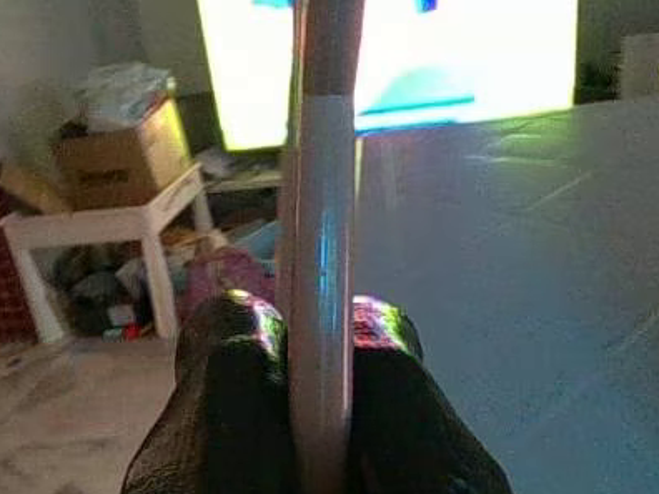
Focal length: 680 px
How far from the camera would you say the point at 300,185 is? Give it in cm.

approx. 7.0 cm

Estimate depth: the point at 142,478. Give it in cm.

approx. 6.1 cm

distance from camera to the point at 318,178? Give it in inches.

approx. 2.7 in

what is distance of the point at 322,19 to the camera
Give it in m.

approx. 0.070 m

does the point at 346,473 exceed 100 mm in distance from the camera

no

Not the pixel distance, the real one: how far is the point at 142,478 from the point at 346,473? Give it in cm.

approx. 2.0 cm

